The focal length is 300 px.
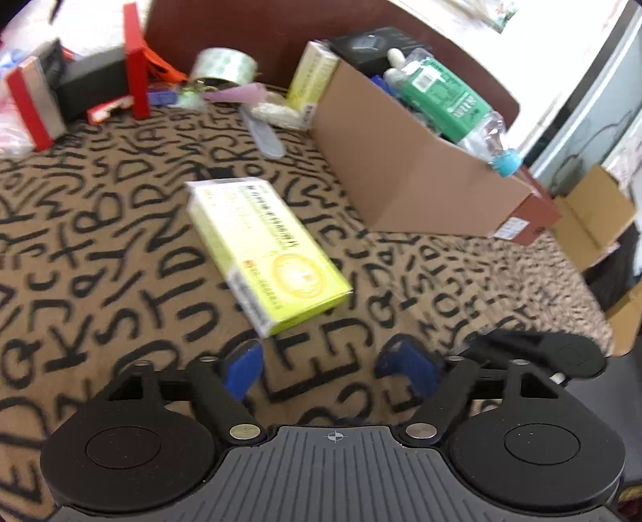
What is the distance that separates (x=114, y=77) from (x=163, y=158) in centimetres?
11.7

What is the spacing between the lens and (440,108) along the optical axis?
0.788 feet

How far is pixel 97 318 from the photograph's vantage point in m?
0.131

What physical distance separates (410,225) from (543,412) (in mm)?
279

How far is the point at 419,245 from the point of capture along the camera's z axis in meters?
0.325

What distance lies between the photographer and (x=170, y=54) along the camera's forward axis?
30.8 centimetres

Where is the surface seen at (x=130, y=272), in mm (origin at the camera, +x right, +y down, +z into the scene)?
(-128, 0, 159)

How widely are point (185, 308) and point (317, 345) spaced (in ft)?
0.280

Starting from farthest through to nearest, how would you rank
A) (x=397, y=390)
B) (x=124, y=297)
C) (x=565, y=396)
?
(x=397, y=390) → (x=124, y=297) → (x=565, y=396)

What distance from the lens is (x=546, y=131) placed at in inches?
30.87

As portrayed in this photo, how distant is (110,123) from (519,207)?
22.04 inches

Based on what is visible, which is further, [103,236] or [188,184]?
[188,184]

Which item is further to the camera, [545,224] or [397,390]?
[545,224]

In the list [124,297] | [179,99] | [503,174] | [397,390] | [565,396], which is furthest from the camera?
[179,99]

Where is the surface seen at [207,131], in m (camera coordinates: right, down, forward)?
(-0.139, -0.156, 0.286)

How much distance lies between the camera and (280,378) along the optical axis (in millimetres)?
161

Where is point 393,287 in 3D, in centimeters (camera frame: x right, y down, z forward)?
(5.1, 1.3, 25.2)

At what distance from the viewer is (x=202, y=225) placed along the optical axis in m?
0.195

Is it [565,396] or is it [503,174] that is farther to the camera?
[503,174]

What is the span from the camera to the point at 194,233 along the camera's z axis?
0.651 ft

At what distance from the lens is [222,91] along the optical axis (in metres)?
0.318

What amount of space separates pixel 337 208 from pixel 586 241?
1.393m

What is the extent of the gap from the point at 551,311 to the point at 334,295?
16.38 inches
